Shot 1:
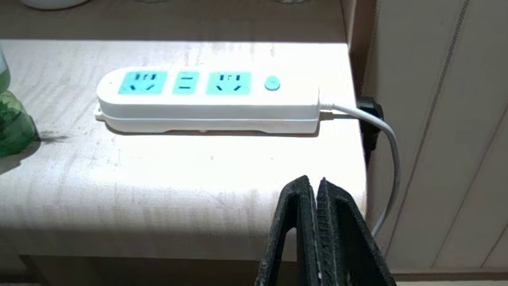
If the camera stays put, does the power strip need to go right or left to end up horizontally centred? Right.
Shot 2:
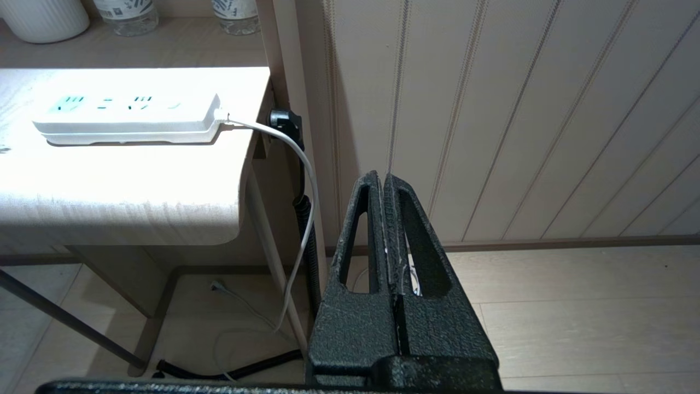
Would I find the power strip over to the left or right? Left.
